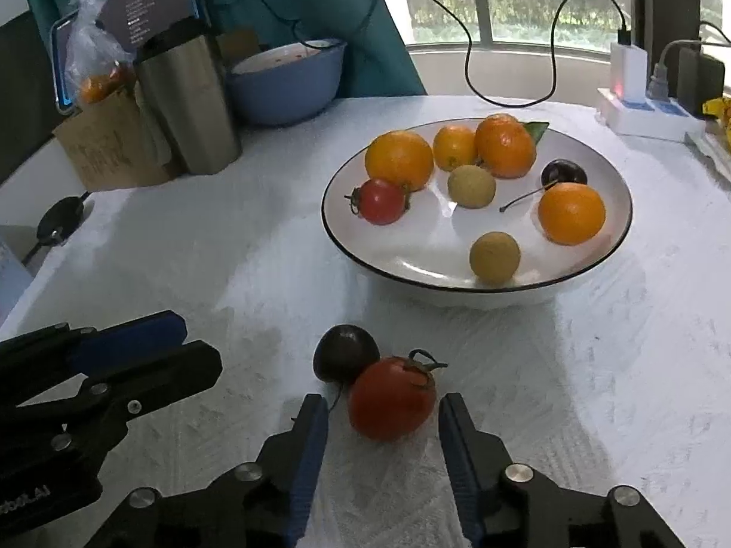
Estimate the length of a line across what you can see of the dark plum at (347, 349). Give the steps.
True size ~ 2.8 cm
Opposite edges: (318, 377), (367, 332)
Size in pixels = sqrt((367 - 318)**2 + (377 - 332)**2) = 67 px
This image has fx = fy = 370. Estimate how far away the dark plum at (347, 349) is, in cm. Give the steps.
Depth = focal length * true size / size in pixels = 370 * 2.8 / 67 = 15.5 cm
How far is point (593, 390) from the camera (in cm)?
13.1
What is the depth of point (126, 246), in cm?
28.5
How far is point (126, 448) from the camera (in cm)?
15.2
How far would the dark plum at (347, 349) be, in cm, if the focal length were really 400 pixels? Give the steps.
Depth = focal length * true size / size in pixels = 400 * 2.8 / 67 = 16.7 cm
